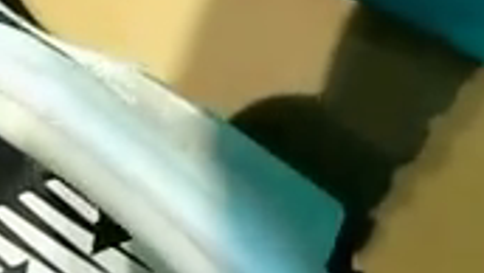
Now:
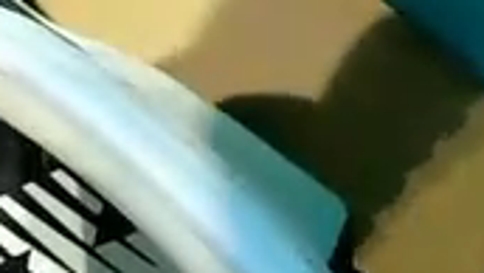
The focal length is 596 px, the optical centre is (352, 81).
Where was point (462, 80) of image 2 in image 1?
[449, 60]
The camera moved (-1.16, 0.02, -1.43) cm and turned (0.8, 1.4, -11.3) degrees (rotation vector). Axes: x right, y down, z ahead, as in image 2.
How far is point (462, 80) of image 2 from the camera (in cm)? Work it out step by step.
Same point in image 1: (449, 60)
Lens distortion: small
Without the rotation = (449, 60) rotated by (-0.8, -1.4, 11.3) degrees = (436, 86)
Shift in x = 436 - 462 = -26 px
Pixels from centre = 436 - 352 = 84 px
Depth = (focal length · move right - pixels from centre · move ahead) / shift = (596 · (-1.16) - 84 · (-1.43)) / (-26) = (-691.36 - (-120.12)) / (-26) = -571.24 / (-26) = 22.0 cm
